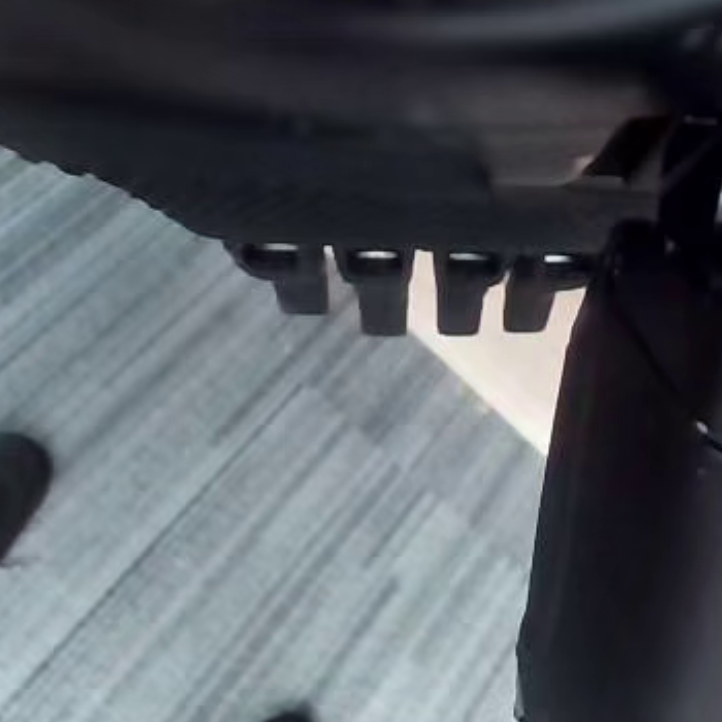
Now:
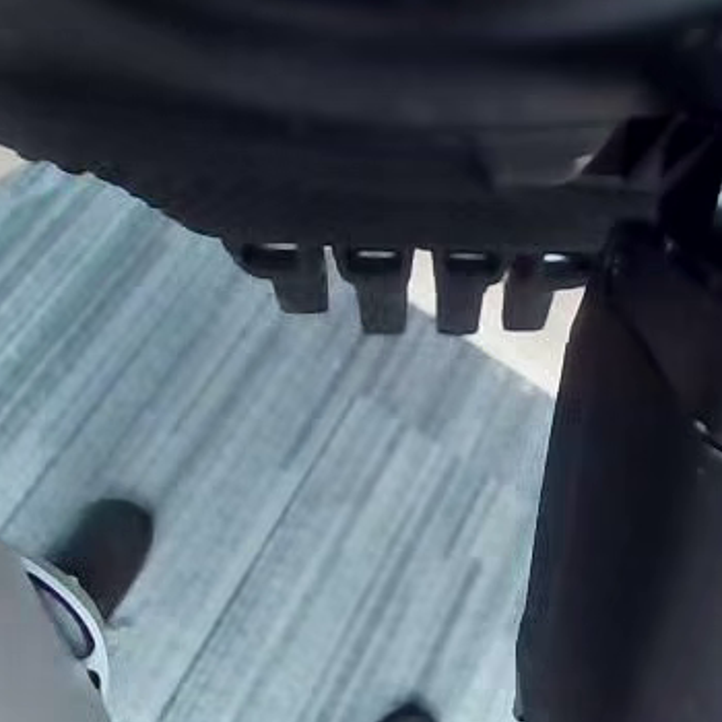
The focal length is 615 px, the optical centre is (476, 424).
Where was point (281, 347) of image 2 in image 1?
[234, 321]
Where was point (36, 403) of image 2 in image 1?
out of view
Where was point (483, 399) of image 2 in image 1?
[436, 410]
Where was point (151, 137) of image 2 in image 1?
on the gripper
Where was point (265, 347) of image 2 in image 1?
[216, 318]
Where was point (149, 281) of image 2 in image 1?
[110, 230]
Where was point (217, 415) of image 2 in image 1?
[153, 378]
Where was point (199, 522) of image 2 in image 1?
[110, 484]
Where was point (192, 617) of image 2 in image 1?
[83, 582]
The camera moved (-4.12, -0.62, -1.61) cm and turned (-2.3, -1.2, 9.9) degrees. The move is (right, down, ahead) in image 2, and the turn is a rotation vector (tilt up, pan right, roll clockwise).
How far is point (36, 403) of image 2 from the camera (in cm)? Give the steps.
In image 1: out of view, so can't triangulate
Estimated depth: about 52.7 cm
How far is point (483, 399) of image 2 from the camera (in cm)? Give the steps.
In image 1: (436, 410)
Lens distortion: small
Without the rotation = (436, 410) rotated by (2.3, 1.2, -9.9) degrees = (445, 391)
Parallax in x = 445 - 483 = -38 px
Pixels from centre = 445 - 476 = -31 px
Depth = (focal length * move right - pixels from centre * move ahead) / parallax = (615 * (-4.12) - (-31) * (-1.61)) / (-38) = (-2533.8 - 49.91) / (-38) = -2583.71 / (-38) = 68.0 cm
